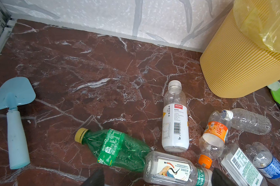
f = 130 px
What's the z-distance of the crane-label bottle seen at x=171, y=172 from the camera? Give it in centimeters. 26.2 centimeters.
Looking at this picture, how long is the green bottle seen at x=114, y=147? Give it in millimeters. 155 millimeters.
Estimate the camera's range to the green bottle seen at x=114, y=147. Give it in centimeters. 27.1 centimeters.
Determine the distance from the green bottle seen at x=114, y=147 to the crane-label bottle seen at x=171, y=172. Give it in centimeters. 12.8 centimeters.
